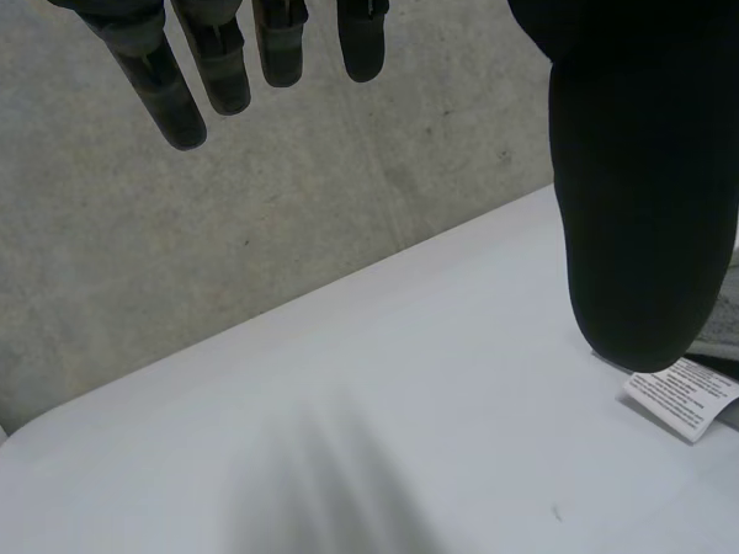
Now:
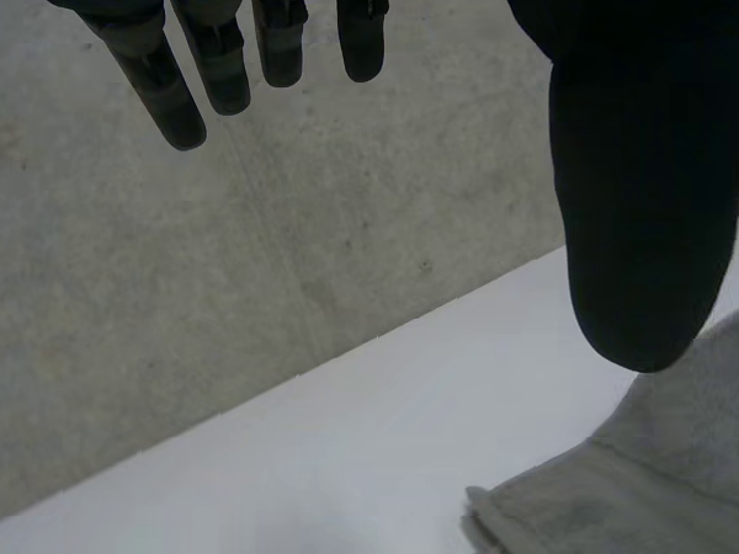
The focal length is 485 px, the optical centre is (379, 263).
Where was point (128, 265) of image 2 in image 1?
[223, 145]
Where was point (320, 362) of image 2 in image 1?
[402, 248]
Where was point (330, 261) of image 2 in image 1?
[412, 147]
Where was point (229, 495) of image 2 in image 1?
[334, 342]
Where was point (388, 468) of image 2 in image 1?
[490, 309]
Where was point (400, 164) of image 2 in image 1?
[482, 48]
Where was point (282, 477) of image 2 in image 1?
[383, 326]
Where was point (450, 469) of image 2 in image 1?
[555, 303]
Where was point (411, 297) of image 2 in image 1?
[491, 187]
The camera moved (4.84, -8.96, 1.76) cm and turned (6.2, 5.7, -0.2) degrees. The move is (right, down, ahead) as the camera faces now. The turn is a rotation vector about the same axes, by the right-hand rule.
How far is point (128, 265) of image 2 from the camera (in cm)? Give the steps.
Same point in image 1: (223, 145)
Lens distortion: small
With the camera's turn undone = (223, 145) rotated by (-6.2, -5.7, 0.2) degrees = (172, 195)
Parallax in y = 195 - 265 = -70 px
Pixels from centre = 195 - 263 = -68 px
Depth = (focal length · move down - pixels from centre · move ahead) / parallax = (485 · (-8.96) - (-68) · 1.76) / (-70) = (-4345.6 - (-119.68)) / (-70) = -4225.92 / (-70) = 60.4 cm
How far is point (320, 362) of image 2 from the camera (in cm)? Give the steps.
Same point in image 1: (402, 248)
Lens distortion: small
With the camera's turn undone = (402, 248) rotated by (-6.2, -5.7, 0.2) degrees = (354, 301)
Parallax in y = 301 - 362 = -61 px
Pixels from centre = 301 - 263 = 38 px
Depth = (focal length · move down - pixels from centre · move ahead) / parallax = (485 · (-8.96) - 38 · 1.76) / (-61) = (-4345.6 - 66.88) / (-61) = -4412.48 / (-61) = 72.3 cm
